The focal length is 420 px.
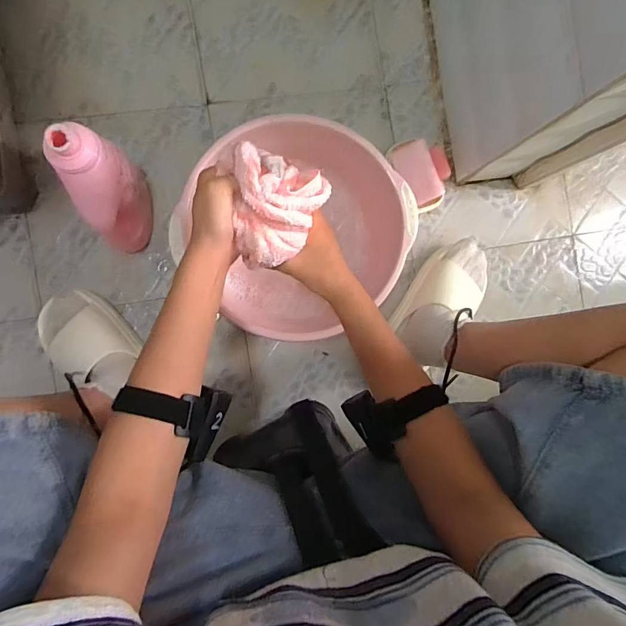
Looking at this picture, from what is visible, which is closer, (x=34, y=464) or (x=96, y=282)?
(x=34, y=464)

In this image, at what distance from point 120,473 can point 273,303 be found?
1.285 feet

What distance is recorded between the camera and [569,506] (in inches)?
12.51

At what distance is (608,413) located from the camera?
30.9 cm

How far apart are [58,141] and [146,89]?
0.282 m

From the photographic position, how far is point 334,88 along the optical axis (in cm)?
72.0

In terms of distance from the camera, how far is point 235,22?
69.8cm

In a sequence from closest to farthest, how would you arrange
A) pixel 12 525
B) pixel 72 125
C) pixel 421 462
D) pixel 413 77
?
pixel 12 525, pixel 421 462, pixel 72 125, pixel 413 77

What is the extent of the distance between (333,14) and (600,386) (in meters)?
0.717

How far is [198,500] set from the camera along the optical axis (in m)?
0.400

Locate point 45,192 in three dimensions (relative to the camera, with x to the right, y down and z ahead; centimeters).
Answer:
(-42.1, -19.0, 66.5)

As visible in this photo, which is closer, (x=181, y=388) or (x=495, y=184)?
(x=181, y=388)

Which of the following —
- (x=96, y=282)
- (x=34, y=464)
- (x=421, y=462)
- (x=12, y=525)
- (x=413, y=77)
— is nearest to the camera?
(x=12, y=525)

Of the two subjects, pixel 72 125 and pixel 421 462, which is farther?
pixel 72 125

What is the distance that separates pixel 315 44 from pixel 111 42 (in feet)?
1.083

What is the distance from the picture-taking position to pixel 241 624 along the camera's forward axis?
0.858 feet

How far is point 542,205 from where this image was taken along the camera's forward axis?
775mm

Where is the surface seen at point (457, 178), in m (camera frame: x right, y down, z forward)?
(0.252, -0.234, 0.737)

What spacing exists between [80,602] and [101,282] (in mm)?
523

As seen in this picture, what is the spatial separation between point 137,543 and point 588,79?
59.3 centimetres

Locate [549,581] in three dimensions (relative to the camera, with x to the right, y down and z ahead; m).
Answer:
(0.144, 0.164, 0.258)

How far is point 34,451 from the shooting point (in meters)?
0.330

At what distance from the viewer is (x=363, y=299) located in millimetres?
437
